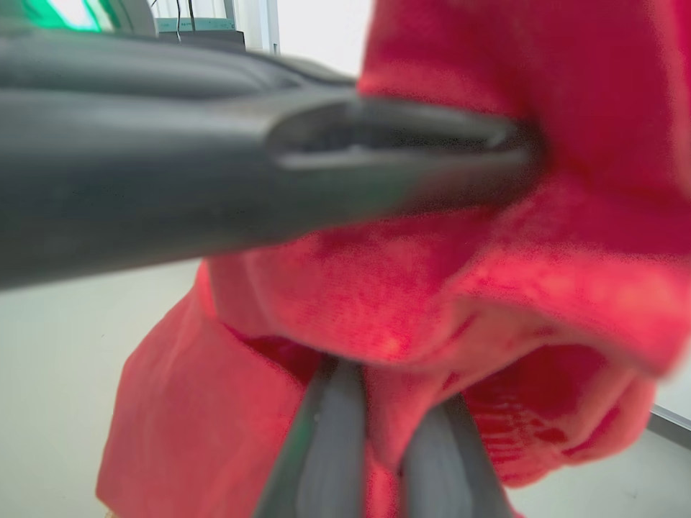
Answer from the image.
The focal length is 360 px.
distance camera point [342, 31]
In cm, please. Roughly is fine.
The z-distance from the camera to point [342, 31] is 57cm.
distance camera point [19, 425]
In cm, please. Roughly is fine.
The z-distance from the camera to point [19, 425] is 57cm.
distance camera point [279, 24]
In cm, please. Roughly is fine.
The z-distance from the camera to point [279, 24] is 64cm.
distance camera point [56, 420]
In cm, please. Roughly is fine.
The z-distance from the camera to point [56, 420] is 58cm.
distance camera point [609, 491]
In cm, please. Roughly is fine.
The z-distance from the camera to point [609, 491] is 48cm.
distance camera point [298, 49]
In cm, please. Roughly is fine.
The z-distance from the camera to point [298, 49] is 64cm.
